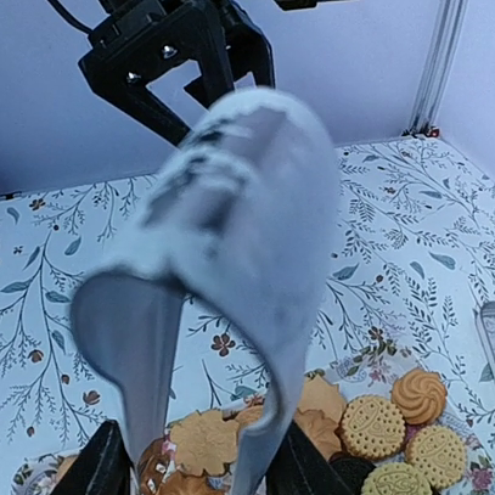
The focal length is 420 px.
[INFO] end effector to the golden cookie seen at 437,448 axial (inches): 3
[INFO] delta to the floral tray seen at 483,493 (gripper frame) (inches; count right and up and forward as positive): (+8, -6, +1)
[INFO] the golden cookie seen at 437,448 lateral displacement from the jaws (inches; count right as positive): +6
